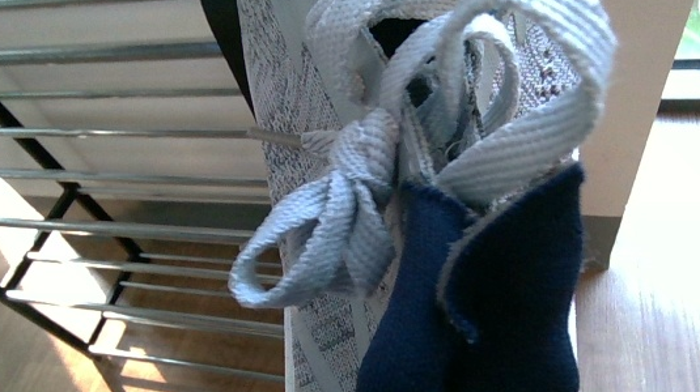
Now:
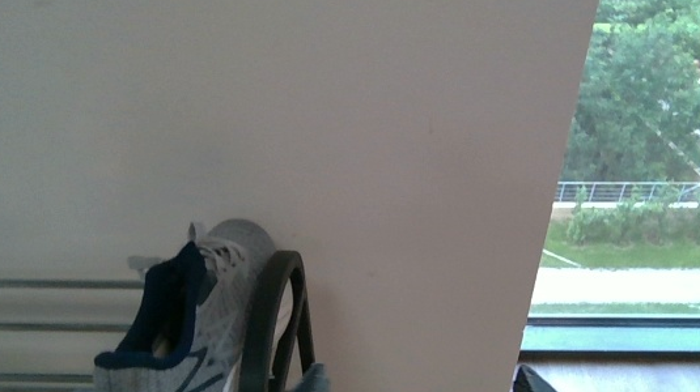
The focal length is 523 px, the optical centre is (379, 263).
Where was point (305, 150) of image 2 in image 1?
out of view
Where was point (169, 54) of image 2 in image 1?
out of view
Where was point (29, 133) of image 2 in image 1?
out of view
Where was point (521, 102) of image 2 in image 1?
out of view
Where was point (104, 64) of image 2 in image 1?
out of view
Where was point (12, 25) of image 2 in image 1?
out of view
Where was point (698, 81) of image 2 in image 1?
out of view
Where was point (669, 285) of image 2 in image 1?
out of view
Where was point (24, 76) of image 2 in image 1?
out of view
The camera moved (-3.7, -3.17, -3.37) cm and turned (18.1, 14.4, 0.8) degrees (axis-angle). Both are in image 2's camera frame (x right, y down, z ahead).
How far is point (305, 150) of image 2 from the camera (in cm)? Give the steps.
Match in image 1: out of view, so can't triangulate
Depth by eye: about 45.8 cm
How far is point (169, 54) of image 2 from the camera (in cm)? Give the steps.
Match in image 1: out of view, so can't triangulate
Depth by eye: about 41.6 cm
